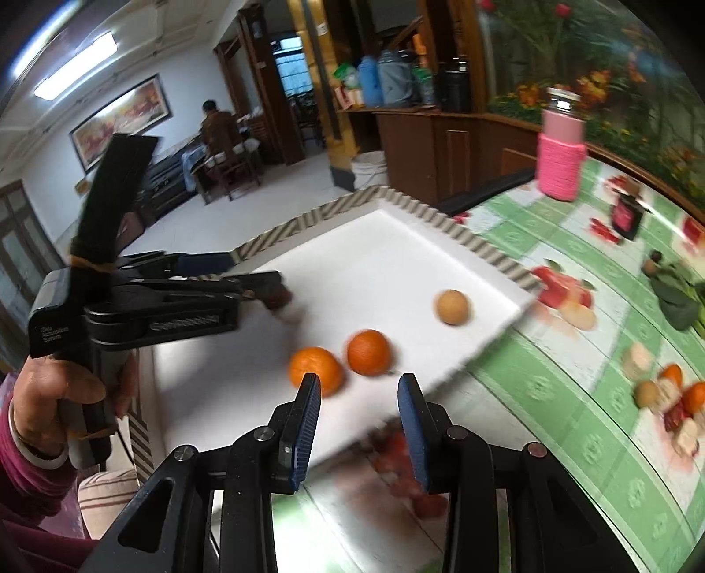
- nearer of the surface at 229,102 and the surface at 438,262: The surface at 438,262
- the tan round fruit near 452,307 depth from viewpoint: 0.19 metres
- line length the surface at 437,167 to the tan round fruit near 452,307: 1.37 metres
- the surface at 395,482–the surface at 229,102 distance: 5.25 metres
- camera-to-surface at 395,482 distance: 0.14 metres
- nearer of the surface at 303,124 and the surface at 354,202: The surface at 354,202
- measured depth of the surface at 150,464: 0.14 metres
